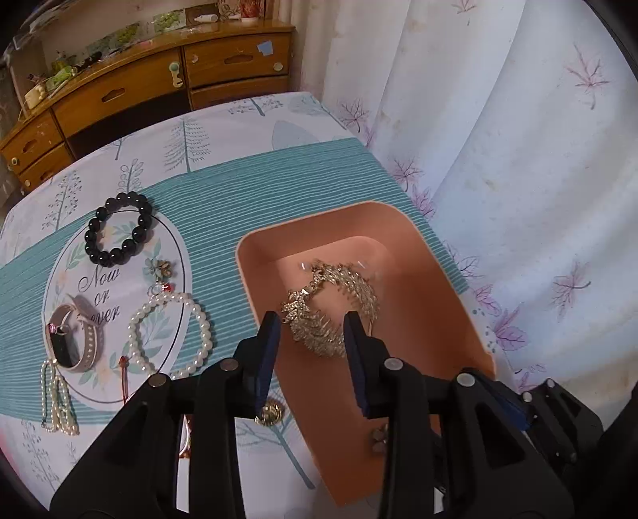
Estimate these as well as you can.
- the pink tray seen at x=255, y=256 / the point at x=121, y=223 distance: 16.7 centimeters
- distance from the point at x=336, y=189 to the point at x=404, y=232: 9.5 centimeters
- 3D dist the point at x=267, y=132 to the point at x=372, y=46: 30.1 centimeters
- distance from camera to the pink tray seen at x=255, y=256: 17.4 centimeters
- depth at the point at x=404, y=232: 18.6 centimeters
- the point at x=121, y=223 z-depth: 20.1 centimeters
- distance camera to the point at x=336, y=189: 25.1 centimeters
